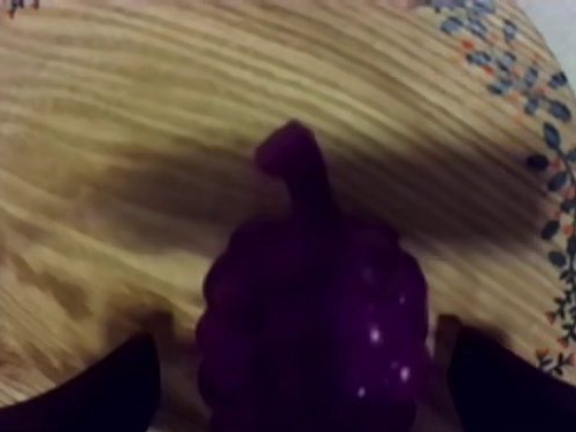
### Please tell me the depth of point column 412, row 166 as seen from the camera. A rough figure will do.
0.15 m

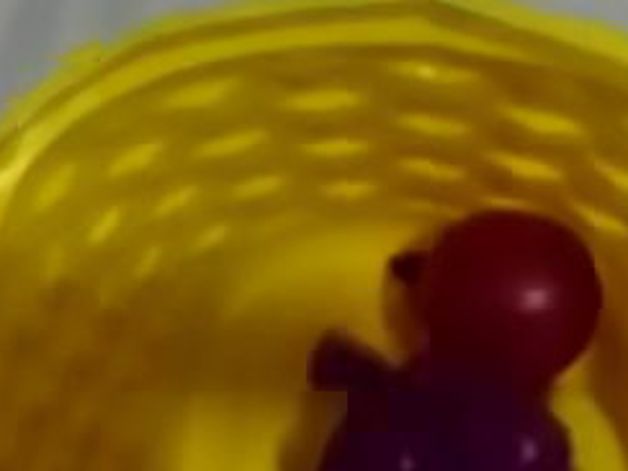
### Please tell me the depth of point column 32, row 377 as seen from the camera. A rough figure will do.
0.23 m

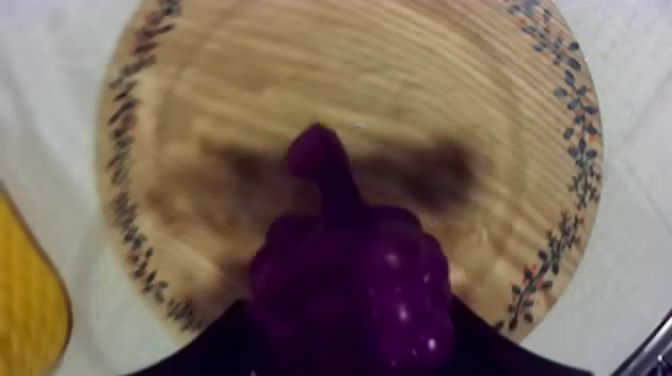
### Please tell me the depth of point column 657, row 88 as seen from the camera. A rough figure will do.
0.18 m

